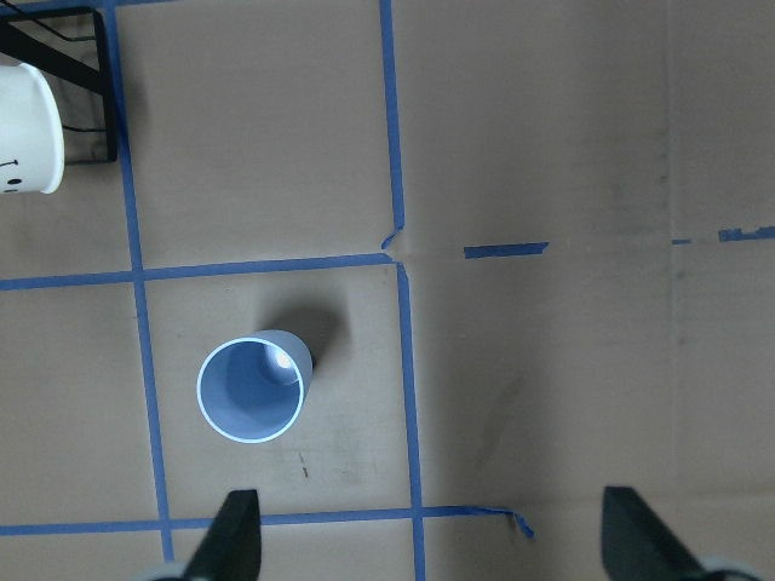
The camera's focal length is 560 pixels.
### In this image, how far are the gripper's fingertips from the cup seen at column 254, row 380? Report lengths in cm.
About 36.9 cm

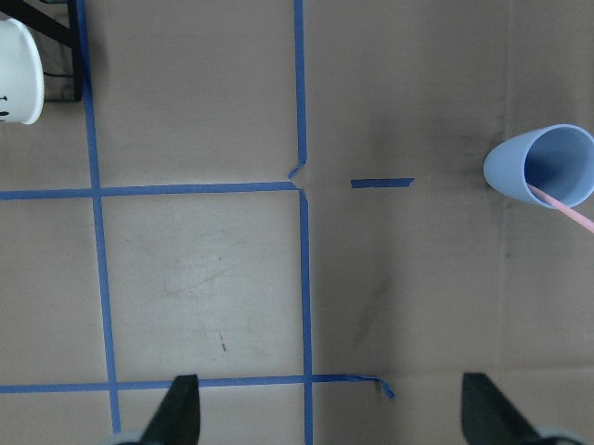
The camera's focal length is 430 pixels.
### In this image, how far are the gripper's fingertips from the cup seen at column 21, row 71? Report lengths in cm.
About 37.2 cm

